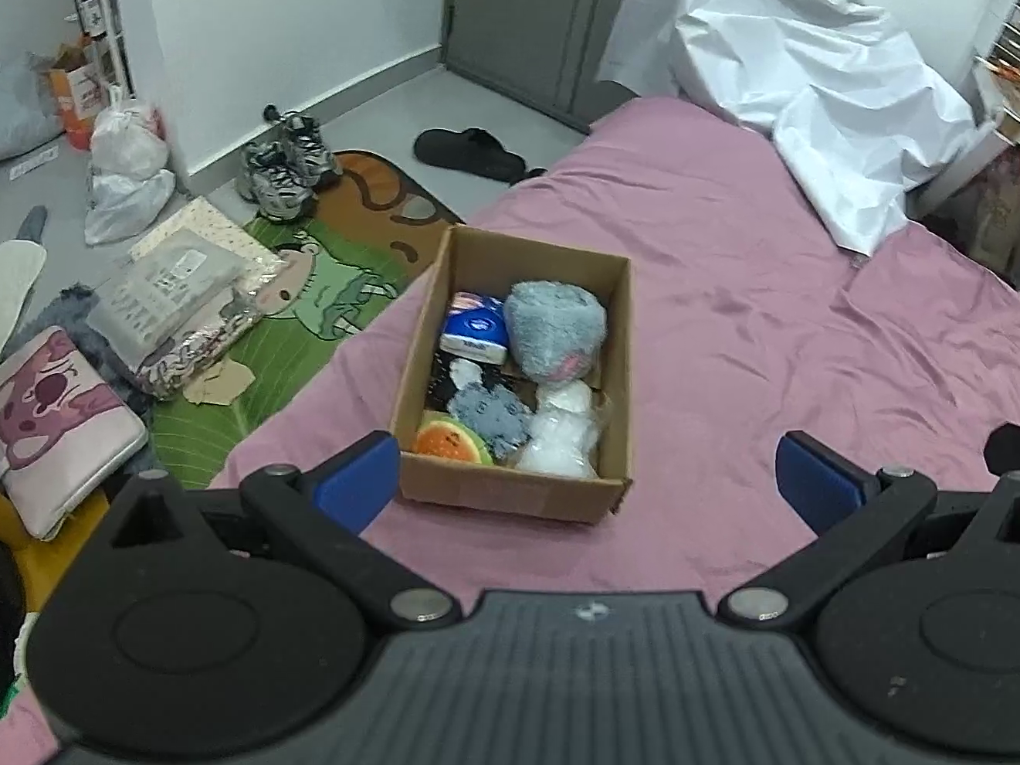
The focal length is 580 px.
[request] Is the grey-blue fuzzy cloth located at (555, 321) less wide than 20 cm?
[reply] Yes
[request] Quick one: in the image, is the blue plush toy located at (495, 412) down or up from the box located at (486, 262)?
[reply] Down
